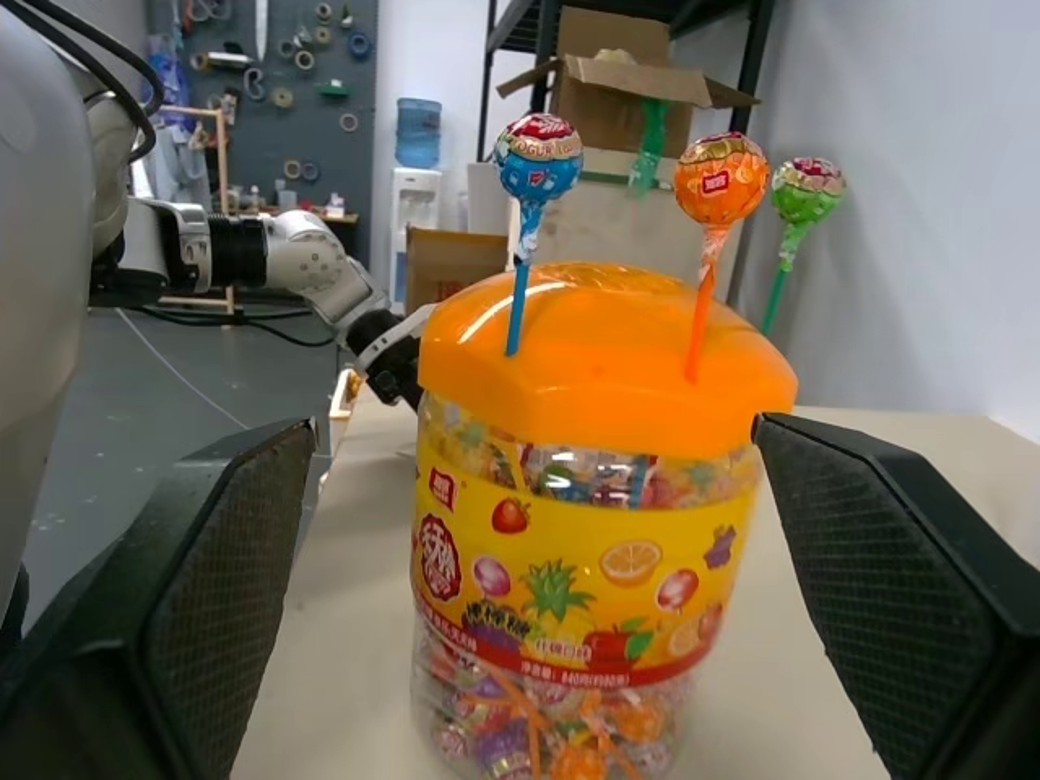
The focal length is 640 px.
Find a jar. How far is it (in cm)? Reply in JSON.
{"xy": [585, 535], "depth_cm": 21.1}
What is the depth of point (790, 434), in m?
0.094
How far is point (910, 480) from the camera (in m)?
0.071
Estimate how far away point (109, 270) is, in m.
0.392
